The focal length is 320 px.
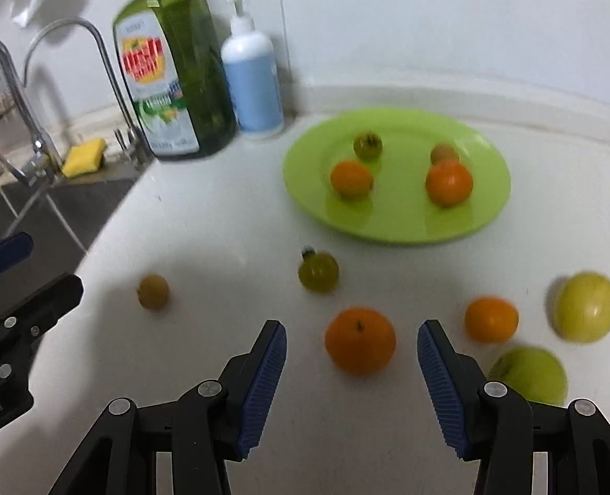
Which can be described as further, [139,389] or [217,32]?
[217,32]

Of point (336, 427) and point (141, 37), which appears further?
point (141, 37)

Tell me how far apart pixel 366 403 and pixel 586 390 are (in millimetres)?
154

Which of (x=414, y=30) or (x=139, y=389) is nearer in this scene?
(x=139, y=389)

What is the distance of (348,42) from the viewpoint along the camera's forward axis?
1.135ft

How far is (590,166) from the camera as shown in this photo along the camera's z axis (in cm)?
28.1

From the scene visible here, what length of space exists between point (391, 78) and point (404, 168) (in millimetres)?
157

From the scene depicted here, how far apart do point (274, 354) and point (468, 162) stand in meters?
0.282

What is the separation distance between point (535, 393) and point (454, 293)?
103mm

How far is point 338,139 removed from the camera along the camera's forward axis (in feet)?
1.120

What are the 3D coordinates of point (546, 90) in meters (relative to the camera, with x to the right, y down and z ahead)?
(0.324, -0.220, 0.311)

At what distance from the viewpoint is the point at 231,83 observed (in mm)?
326

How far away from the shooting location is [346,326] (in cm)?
17.3

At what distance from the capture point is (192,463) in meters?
0.054

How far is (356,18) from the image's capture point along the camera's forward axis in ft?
1.045

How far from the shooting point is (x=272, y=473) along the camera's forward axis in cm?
15.2

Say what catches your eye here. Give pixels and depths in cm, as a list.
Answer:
- dish soap bottle [174, 83]: 29.9 cm
- big orange [360, 339]: 16.6 cm
- dark green fruit [319, 272]: 21.6 cm
- green plate [488, 206]: 23.7 cm

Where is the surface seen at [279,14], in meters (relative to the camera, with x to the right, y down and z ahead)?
(-0.044, -0.294, 0.331)
